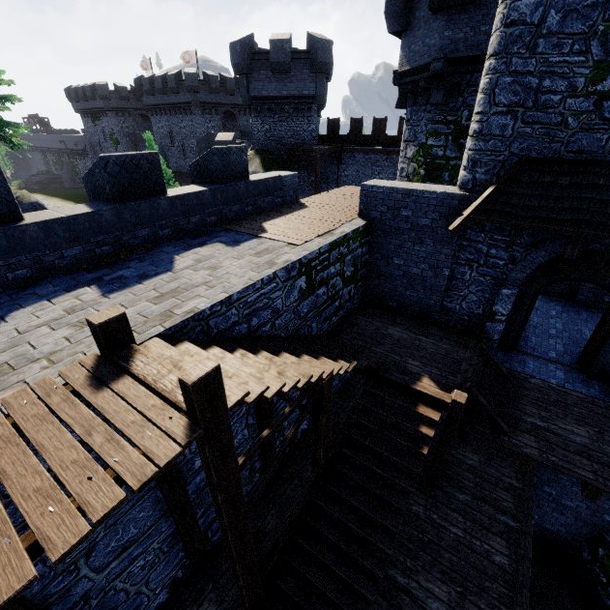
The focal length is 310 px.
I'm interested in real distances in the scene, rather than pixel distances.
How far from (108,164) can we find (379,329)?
7.97 metres

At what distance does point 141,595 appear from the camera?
5666mm

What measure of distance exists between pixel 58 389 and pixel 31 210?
23.5m

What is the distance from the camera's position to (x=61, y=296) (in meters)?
5.37

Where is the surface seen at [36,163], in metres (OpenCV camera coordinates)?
(-66.88, -35.17, 76.94)

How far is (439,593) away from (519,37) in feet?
38.1

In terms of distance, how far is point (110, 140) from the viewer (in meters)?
49.0

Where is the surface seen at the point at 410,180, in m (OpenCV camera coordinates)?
(4.77, -5.65, 14.00)

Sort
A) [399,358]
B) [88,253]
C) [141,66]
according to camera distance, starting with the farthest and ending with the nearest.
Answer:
[141,66] → [399,358] → [88,253]

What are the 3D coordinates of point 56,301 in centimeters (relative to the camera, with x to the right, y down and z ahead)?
(-420, -7, 523)

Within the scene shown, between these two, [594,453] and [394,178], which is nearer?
[594,453]

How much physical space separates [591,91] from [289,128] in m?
21.1

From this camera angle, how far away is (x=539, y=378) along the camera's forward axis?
8.76 m

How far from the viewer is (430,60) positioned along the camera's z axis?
10.9 metres

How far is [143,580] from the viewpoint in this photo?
5600mm

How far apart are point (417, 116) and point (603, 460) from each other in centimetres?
1303

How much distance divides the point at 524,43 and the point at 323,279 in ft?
20.8

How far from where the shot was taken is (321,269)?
7783mm

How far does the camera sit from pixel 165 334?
4485 millimetres

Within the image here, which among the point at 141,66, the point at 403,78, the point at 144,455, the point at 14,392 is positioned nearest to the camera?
the point at 144,455

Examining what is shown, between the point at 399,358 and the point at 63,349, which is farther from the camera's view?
the point at 399,358

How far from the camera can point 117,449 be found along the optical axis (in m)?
2.64

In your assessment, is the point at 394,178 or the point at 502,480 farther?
the point at 394,178
